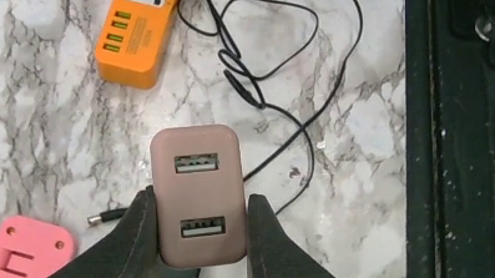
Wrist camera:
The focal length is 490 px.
Is it a mistake to think the orange box near (132, 41) is smaller in real life than the plug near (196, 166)?
a: no
b: yes
b: yes

If the robot kept only the left half of the image, would the orange box near (132, 41) still be visible?
a: yes
b: no
a: yes

In a largest-first ranking, would it be wrong to place the plug ahead of the orange box near (132, 41)?
a: no
b: yes
b: yes

